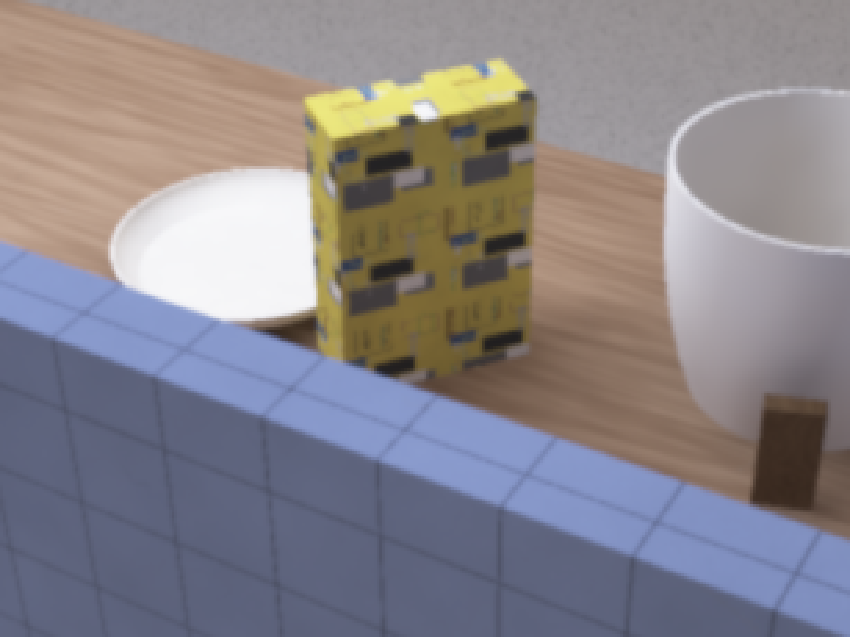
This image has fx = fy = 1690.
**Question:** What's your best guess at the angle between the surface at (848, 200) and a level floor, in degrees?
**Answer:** 84°

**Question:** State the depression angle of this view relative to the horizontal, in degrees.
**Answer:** 36°

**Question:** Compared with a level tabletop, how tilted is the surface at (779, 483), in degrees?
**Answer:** 90°

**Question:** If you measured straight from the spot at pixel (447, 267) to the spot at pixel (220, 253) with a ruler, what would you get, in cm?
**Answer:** 21 centimetres

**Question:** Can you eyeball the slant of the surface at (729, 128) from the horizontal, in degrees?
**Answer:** 89°

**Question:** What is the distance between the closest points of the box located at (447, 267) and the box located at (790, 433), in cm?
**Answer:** 17 centimetres

